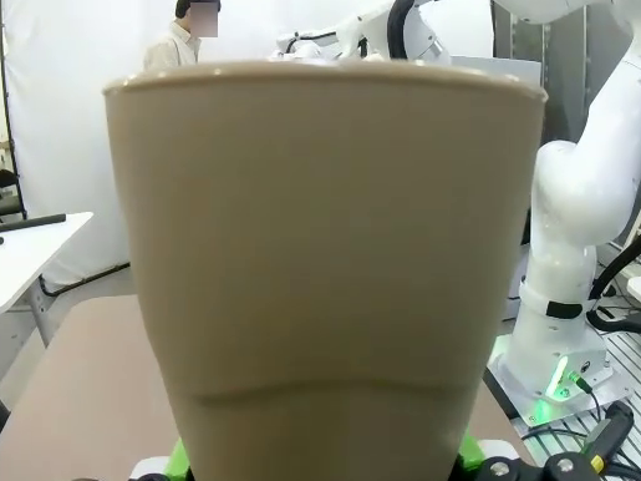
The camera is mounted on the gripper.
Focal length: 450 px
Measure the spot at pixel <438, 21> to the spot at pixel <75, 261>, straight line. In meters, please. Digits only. 2.90
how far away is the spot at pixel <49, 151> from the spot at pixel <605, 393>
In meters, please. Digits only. 2.71
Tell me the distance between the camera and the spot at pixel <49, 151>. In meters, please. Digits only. 2.24
